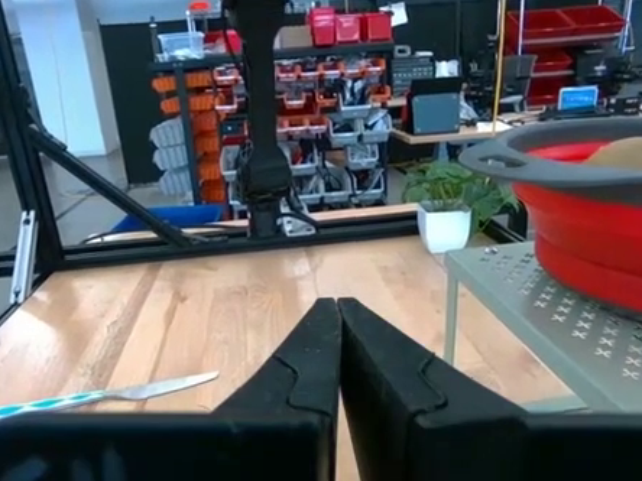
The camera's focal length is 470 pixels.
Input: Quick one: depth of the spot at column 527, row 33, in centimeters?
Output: 471.0 centimeters.
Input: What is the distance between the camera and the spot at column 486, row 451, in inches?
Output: Close to 1.6 inches.
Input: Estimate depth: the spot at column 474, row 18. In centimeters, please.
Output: Maybe 467.3 centimeters.
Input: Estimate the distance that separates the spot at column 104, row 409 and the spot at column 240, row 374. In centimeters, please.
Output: Estimated: 13.0 centimeters.
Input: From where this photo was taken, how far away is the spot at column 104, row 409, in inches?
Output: 16.5 inches or so.
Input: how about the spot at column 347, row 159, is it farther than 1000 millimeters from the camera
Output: yep
